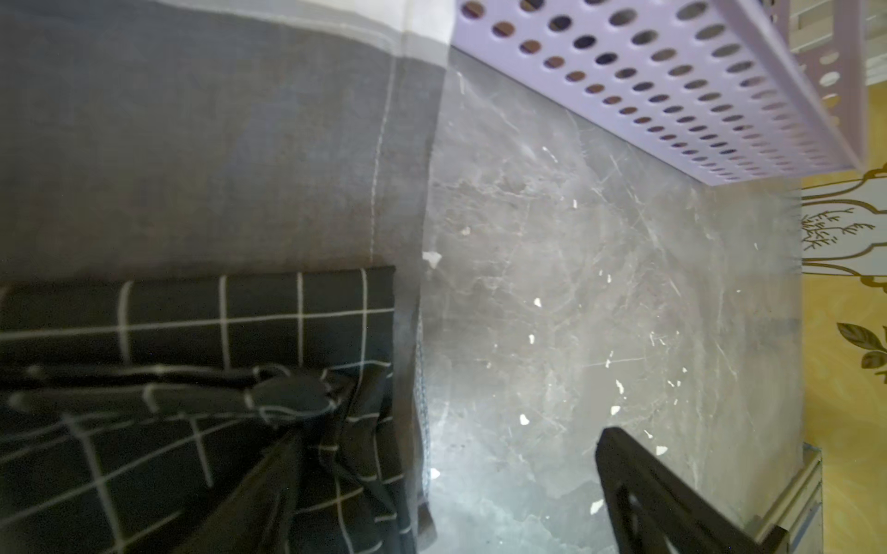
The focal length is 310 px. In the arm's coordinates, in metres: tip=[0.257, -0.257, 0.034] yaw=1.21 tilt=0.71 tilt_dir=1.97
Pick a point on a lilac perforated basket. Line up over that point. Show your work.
Lilac perforated basket: at (685, 75)
Spot straight below the gripper: (408, 408)
Offset right in the image ≈ 0.105 m
Offset up in the image ≈ 0.126 m
Image right, in the arm's axes = (cos(yaw), sin(yaw)) = (cos(1.21), sin(1.21)) = (0.353, 0.936)
Image up, in the arm's axes = (-sin(yaw), cos(yaw)) = (-0.936, 0.353)
Move = offset right × image right + offset up × image up = 0.105 × (0.353, 0.936) + 0.126 × (-0.936, 0.353) = (-0.081, 0.143) m
Goal = tip + move = (0.257, -0.257) + (-0.081, 0.143) = (0.176, -0.114) m
Length of the move = √((-0.081)² + 0.143²) = 0.164 m
Lined up to begin with (within 0.02 m)? 0.164 ≥ 0.02, so no
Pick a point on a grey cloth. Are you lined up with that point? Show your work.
Grey cloth: at (210, 143)
Spot straight below the gripper: (408, 408)
Offset right in the image ≈ -0.059 m
Offset up in the image ≈ 0.080 m
Image right, in the arm's axes = (cos(yaw), sin(yaw)) = (cos(1.21), sin(1.21)) = (0.353, 0.936)
Image up, in the arm's axes = (-sin(yaw), cos(yaw)) = (-0.936, 0.353)
Move = offset right × image right + offset up × image up = -0.059 × (0.353, 0.936) + 0.080 × (-0.936, 0.353) = (-0.096, -0.027) m
Goal = tip + move = (0.257, -0.257) + (-0.096, -0.027) = (0.161, -0.284) m
Length of the move = √((-0.096)² + (-0.027)²) = 0.100 m
Lined up (within 0.02 m)? 0.100 ≥ 0.02, so no
